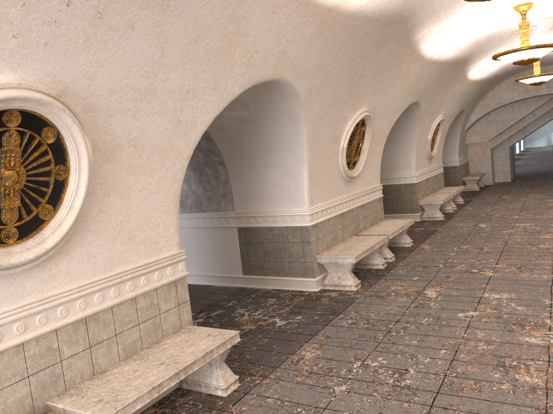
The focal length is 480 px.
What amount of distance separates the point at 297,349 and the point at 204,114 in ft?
8.46

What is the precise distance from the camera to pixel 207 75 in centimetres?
424

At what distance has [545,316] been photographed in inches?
204

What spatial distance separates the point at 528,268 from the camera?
699 centimetres

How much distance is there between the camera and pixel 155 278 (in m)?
4.27

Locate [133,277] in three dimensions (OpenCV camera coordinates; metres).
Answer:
(-1.21, 0.60, 4.03)

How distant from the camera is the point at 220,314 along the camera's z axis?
21.1 ft

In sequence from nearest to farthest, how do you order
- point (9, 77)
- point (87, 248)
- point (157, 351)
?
point (9, 77), point (87, 248), point (157, 351)

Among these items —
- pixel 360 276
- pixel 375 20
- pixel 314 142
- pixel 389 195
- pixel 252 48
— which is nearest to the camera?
pixel 252 48

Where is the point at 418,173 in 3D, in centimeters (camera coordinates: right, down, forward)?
(361, -84, 1218)

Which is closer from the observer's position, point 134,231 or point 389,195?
point 134,231

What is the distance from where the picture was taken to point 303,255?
7.03 meters

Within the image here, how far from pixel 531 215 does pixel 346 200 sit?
567cm

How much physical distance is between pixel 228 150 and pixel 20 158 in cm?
431

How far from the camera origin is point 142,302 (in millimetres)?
4134

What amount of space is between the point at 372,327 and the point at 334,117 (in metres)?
3.15

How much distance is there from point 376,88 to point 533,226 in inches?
190

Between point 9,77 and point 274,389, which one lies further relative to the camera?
point 274,389

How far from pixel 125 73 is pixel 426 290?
15.8 feet

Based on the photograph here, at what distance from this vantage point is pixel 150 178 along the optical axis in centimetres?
413

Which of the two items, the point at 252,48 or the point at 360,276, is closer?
the point at 252,48

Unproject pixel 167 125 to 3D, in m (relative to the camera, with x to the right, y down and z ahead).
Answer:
(-0.94, -0.70, 4.12)

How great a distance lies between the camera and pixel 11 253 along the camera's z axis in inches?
121
